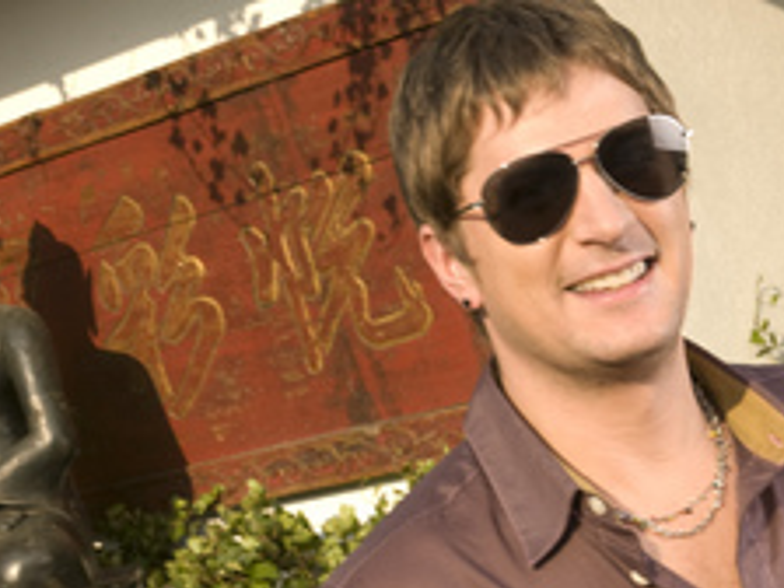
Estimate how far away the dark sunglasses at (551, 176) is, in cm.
177.5
